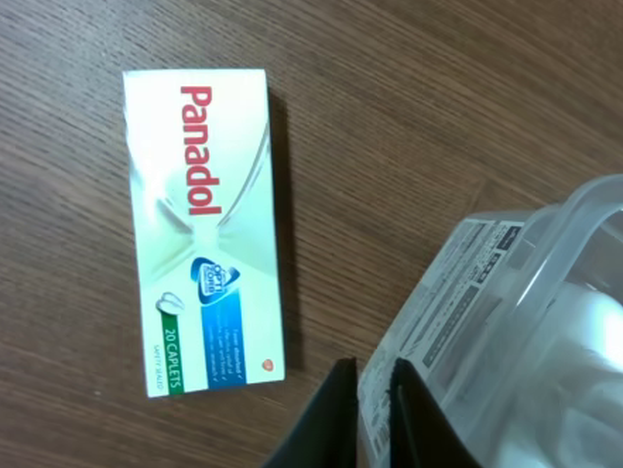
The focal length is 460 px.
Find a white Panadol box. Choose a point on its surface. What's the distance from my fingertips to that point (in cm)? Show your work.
Where the fingertips would meet: pixel (374, 382), depth ≈ 9.5 cm
White Panadol box: pixel (197, 110), depth ≈ 16.7 cm
Ahead = object depth − fingertip depth = 16.7 − 9.5 = 7.2 cm
Right of the fingertips ≈ -6.6 cm
Down from the fingertips ≈ -7.4 cm
Total distance = √(ahead² + right² + down²) = √(7.2² + (-6.6)² + (-7.4)²) = 12.3 cm
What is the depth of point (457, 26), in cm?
21.2
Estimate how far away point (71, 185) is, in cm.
18.1
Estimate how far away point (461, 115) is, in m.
0.214
